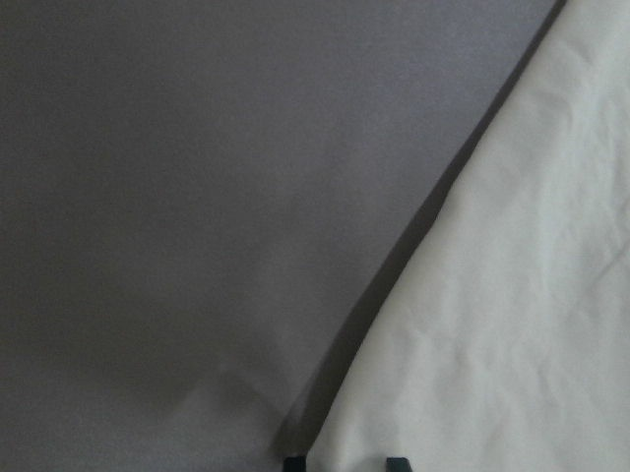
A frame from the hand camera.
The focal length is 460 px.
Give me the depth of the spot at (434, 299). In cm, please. 17
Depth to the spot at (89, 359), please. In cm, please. 13
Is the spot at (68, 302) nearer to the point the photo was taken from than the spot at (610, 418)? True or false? True
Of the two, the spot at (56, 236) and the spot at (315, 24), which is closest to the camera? spot at (56, 236)
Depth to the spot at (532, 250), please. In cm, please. 19
